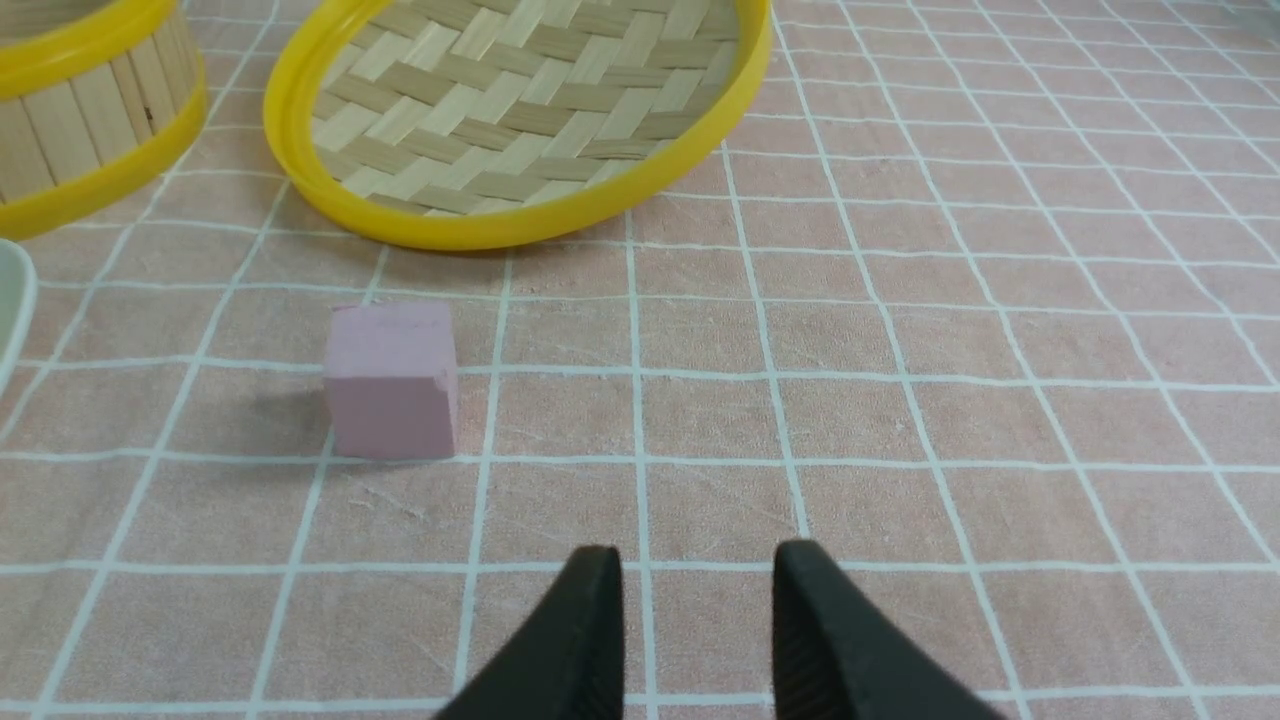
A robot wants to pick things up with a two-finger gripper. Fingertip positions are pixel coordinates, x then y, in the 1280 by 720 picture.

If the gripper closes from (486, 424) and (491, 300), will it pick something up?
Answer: No

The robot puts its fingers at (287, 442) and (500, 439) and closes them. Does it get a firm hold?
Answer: Yes

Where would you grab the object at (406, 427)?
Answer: [[304, 407], [493, 401]]

